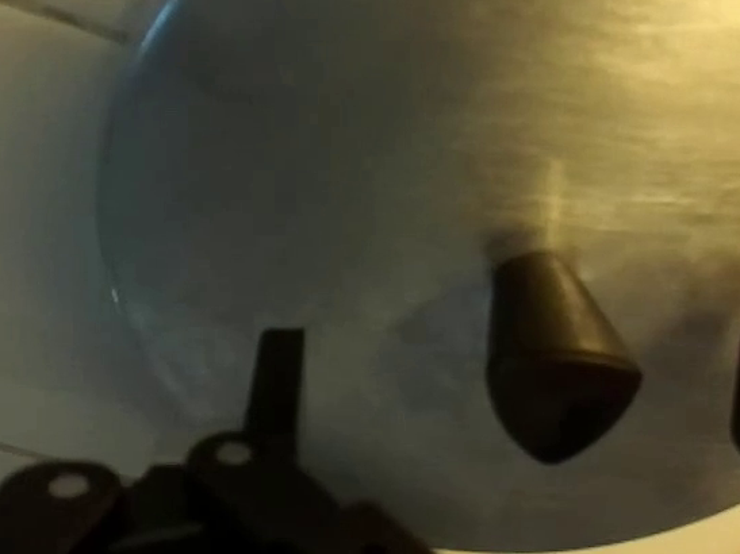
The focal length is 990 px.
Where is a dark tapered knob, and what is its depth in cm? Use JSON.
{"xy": [558, 353], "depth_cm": 13.5}
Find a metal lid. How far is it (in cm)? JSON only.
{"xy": [558, 57], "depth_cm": 14.6}
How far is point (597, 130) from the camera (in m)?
0.152
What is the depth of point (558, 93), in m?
0.149
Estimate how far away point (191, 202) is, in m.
0.164
